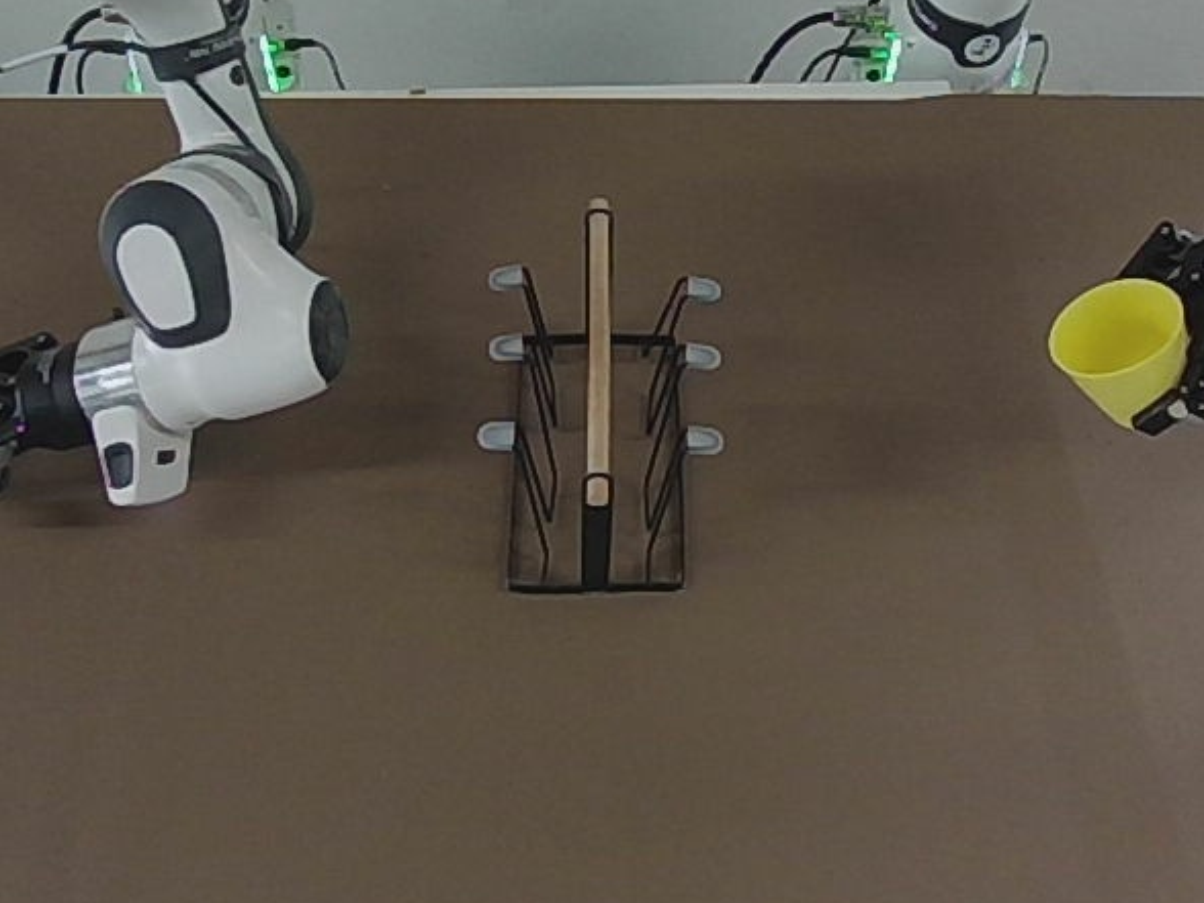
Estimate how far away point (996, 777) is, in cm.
86.9
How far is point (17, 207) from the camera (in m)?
1.15
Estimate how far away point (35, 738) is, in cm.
87.4
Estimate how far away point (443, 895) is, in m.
0.82
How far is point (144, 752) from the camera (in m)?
0.87
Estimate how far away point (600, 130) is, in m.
1.23
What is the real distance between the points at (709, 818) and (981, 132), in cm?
71.1
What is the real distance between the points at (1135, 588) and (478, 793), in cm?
51.1
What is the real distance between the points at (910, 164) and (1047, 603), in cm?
45.2
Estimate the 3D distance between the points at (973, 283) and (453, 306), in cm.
46.1
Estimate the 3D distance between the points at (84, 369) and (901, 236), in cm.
70.7
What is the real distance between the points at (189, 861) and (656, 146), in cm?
73.3
